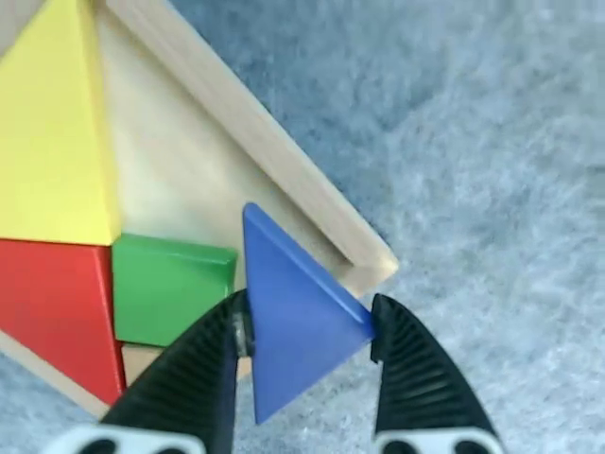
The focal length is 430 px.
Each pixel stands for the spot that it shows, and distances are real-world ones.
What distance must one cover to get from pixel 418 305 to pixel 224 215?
0.069 meters

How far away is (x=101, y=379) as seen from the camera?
14.4 centimetres

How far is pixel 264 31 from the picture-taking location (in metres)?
0.108

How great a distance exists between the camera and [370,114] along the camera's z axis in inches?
4.56

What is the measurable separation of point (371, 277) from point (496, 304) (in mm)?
45

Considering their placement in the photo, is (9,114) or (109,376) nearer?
(9,114)

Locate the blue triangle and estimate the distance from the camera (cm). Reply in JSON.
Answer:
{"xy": [298, 317], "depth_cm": 11.1}

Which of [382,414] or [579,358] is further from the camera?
[579,358]

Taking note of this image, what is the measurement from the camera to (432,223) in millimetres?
128

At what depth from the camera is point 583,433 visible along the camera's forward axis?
0.163 meters

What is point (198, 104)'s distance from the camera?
0.373 feet

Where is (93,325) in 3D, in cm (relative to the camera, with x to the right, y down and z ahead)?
(-6.9, 3.1, 13.5)

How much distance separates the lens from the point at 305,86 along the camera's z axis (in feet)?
0.372

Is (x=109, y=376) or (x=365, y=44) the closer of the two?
(x=365, y=44)

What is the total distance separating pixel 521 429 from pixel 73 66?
0.190m

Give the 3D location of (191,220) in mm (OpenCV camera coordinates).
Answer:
(-36, -2, 127)

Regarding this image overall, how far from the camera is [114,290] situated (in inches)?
5.10

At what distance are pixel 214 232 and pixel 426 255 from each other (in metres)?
0.066

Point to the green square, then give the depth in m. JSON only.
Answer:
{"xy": [171, 288], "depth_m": 0.128}
